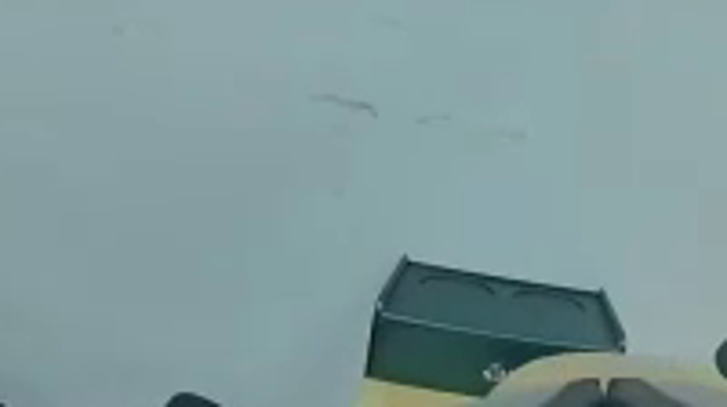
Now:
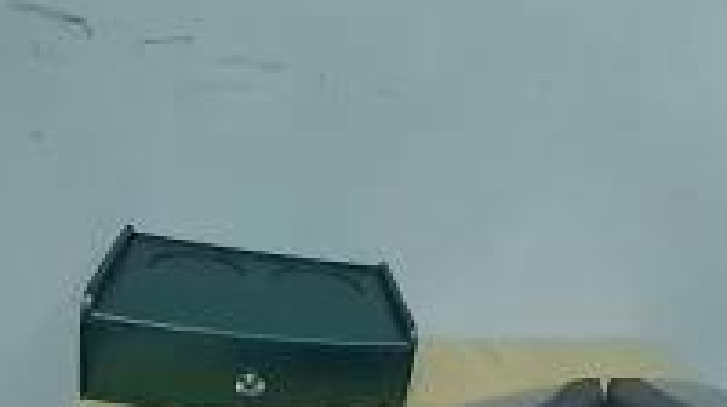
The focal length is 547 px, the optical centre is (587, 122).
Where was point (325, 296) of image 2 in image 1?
[555, 312]
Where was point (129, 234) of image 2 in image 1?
[405, 262]
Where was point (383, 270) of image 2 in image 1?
[601, 295]
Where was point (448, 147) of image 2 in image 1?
[654, 193]
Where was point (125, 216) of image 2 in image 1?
[402, 249]
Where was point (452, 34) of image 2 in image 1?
[652, 100]
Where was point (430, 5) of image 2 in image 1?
[633, 78]
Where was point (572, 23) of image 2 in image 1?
out of view
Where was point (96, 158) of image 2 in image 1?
[381, 205]
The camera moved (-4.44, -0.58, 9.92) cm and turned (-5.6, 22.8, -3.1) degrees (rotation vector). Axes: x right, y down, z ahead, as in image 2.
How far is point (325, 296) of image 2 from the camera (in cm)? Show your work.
Match in image 1: (555, 312)
Lens distortion: too large to triangulate
Estimated depth: about 43.0 cm
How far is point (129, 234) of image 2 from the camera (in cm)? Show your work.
Match in image 1: (405, 262)
Lens distortion: too large to triangulate
Estimated depth: about 37.3 cm
